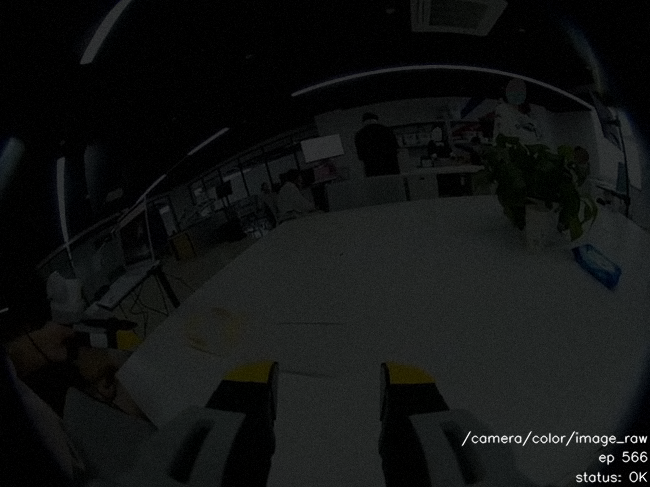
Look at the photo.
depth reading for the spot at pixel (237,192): 5.608 meters
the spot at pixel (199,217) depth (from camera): 5.024 meters
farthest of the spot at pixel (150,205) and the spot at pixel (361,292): the spot at pixel (150,205)
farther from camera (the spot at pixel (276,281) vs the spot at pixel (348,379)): the spot at pixel (276,281)
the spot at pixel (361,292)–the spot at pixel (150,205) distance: 6.922 meters
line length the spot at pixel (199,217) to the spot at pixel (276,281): 5.704 meters
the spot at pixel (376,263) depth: 0.514 meters
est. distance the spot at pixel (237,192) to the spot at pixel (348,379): 6.331 meters
